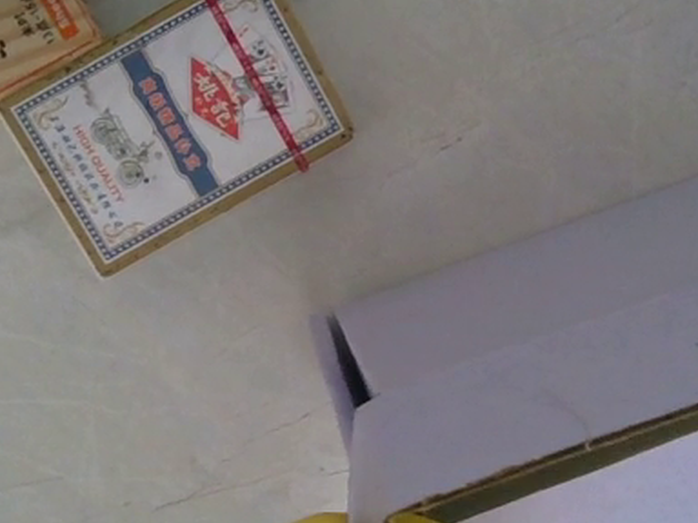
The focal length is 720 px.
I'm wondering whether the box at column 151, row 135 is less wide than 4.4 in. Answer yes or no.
yes
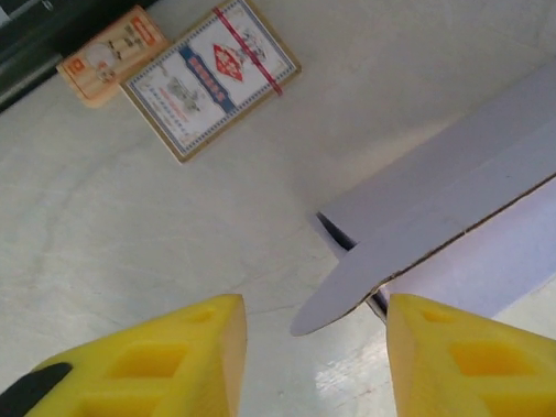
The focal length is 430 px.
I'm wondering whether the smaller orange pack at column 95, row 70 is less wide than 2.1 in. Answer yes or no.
yes
